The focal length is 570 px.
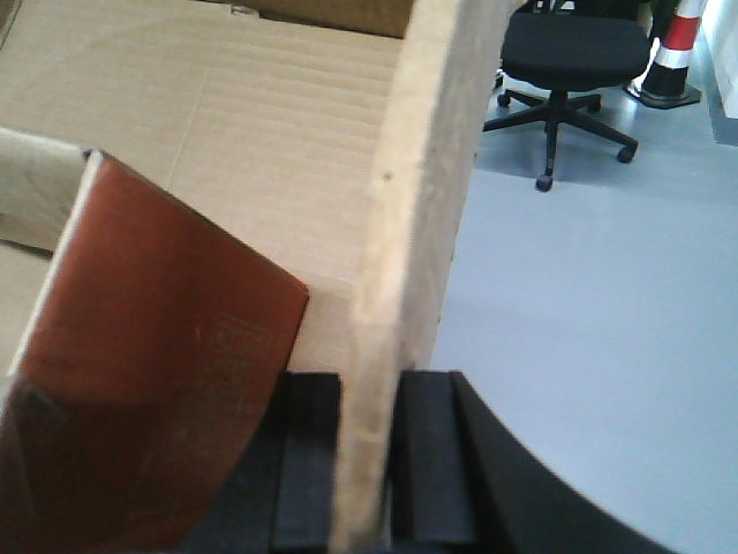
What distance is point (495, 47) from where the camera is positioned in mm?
180

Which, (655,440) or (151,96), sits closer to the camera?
(151,96)

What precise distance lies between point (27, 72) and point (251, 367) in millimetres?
241

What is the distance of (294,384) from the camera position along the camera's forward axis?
0.342 feet

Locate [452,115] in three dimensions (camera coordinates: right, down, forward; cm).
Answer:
(1.8, -3.0, 12.1)

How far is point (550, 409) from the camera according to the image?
3.859 feet

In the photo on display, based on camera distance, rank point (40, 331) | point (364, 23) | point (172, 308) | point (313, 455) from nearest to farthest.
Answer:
point (313, 455)
point (40, 331)
point (172, 308)
point (364, 23)

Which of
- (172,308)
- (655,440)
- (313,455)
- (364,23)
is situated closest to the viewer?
(313,455)

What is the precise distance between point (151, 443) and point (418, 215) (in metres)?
0.152

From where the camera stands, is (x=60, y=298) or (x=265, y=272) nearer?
(x=60, y=298)

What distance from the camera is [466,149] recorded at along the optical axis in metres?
0.157

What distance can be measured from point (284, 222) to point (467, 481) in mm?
227

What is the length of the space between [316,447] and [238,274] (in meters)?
0.152

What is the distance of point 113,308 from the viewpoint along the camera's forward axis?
0.557ft

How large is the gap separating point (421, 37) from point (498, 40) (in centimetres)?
8.6

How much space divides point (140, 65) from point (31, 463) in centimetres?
25.5

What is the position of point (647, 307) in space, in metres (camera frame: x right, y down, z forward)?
(0.527, 0.091, 1.097)

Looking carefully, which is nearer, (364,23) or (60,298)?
(60,298)

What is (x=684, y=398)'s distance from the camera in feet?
3.458

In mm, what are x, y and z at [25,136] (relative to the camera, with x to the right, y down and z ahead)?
(-109, -39, 184)

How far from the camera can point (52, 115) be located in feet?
1.108

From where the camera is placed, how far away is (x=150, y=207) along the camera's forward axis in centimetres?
18.0

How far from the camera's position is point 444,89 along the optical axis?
0.355ft
